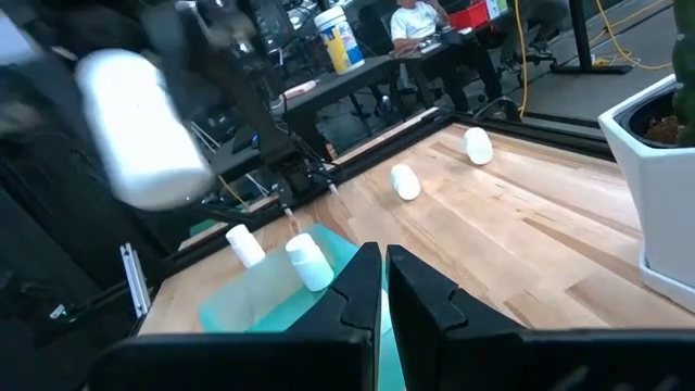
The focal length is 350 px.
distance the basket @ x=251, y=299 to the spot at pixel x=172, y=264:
39.2 cm.
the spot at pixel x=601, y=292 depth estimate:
28.8 cm.
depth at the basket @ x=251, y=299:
46.4 cm.
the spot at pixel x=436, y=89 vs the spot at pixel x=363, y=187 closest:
The spot at pixel x=363, y=187.
